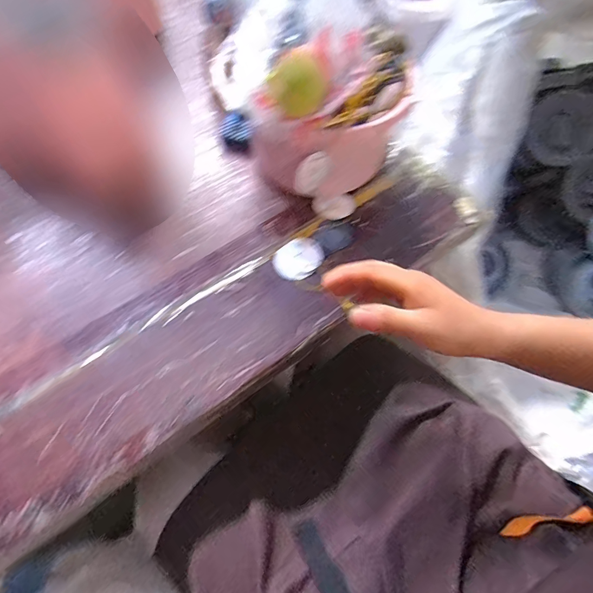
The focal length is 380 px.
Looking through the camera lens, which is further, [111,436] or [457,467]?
[457,467]

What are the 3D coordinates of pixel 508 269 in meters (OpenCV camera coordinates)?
(0.445, -0.060, 0.823)

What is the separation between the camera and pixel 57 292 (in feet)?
1.561

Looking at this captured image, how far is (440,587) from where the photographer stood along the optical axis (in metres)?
0.368

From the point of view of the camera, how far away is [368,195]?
567 millimetres

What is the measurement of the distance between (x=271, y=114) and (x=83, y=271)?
314 millimetres

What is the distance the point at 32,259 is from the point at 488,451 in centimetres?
62.4

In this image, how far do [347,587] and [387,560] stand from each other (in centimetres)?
5.2

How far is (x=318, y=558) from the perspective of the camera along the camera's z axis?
452 mm

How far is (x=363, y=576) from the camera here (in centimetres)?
43.8

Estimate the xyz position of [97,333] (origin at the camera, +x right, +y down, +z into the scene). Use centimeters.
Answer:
(-23.9, 4.4, 44.9)

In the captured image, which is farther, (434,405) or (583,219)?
(583,219)

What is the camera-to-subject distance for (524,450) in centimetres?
49.1

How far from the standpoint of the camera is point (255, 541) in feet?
1.471

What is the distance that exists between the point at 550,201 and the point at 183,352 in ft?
2.510

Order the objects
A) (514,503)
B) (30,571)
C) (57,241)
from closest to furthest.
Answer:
(514,503) → (57,241) → (30,571)

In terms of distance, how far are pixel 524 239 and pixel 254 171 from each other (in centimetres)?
59.0

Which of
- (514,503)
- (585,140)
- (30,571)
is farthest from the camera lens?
(585,140)

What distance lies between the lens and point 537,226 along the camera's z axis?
2.595 feet

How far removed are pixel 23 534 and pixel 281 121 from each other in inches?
19.24

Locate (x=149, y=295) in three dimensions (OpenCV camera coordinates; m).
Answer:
(-0.185, -0.002, 0.471)

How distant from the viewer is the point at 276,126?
16.68 inches
